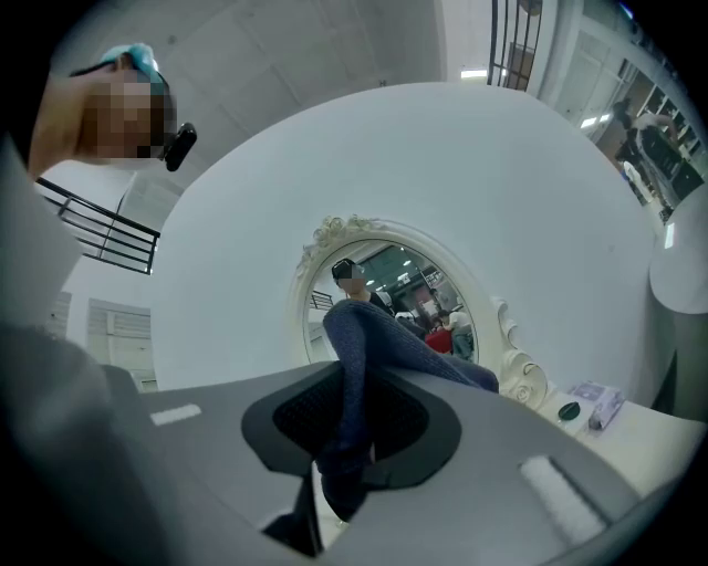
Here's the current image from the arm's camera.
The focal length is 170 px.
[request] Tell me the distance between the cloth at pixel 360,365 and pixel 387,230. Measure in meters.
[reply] approx 0.403 meters
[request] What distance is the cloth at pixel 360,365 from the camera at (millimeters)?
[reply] Maybe 98 millimeters.
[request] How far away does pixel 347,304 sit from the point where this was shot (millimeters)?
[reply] Roughly 109 millimeters from the viewpoint.
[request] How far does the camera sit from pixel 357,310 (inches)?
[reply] Depth: 4.2 inches.
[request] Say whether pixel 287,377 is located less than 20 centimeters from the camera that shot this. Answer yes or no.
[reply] yes
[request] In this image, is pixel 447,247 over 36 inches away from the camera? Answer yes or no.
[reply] no
